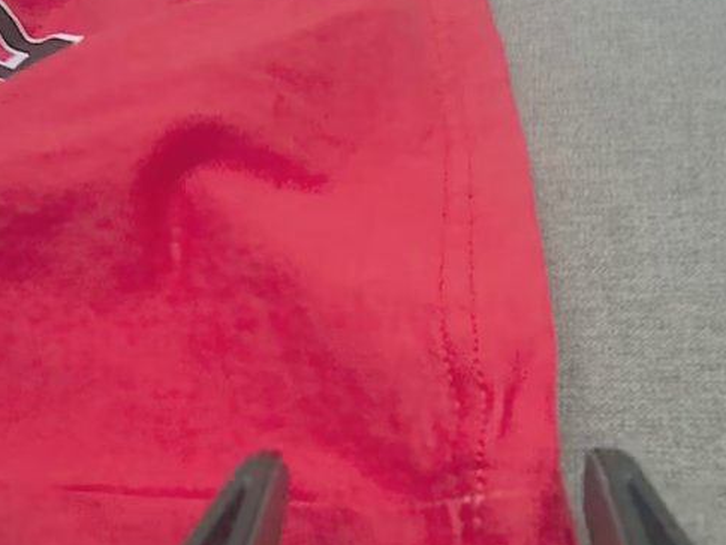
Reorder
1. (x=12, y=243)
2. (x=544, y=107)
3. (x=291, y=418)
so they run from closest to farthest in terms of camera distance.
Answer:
1. (x=291, y=418)
2. (x=12, y=243)
3. (x=544, y=107)

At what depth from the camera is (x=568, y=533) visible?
0.105 m

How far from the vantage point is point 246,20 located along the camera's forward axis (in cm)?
18.8

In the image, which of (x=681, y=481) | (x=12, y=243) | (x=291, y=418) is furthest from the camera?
(x=12, y=243)

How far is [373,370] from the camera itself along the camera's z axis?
12.6 cm

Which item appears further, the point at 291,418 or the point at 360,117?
the point at 360,117

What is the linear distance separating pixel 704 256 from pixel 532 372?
0.044 m

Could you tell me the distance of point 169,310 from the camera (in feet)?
0.503

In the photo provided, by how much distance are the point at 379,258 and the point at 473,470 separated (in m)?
0.047

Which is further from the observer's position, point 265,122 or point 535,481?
point 265,122

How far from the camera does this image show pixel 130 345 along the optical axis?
0.492 ft

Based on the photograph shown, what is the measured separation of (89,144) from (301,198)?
0.139 feet

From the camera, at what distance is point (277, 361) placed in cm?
13.8

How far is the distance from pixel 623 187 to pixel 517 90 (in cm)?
4.7

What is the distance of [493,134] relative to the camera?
0.167 metres

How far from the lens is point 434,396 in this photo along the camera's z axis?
120mm

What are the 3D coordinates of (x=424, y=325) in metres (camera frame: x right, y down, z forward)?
(0.011, 0.009, 0.129)

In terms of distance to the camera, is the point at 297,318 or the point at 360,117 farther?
the point at 360,117

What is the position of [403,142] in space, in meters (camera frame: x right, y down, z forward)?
(0.009, -0.028, 0.169)

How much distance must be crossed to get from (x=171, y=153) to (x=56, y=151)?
0.85 inches

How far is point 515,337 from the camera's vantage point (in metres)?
0.127

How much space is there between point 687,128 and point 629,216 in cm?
3.1

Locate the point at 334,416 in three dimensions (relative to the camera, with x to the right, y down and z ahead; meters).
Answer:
(-0.005, 0.025, 0.128)
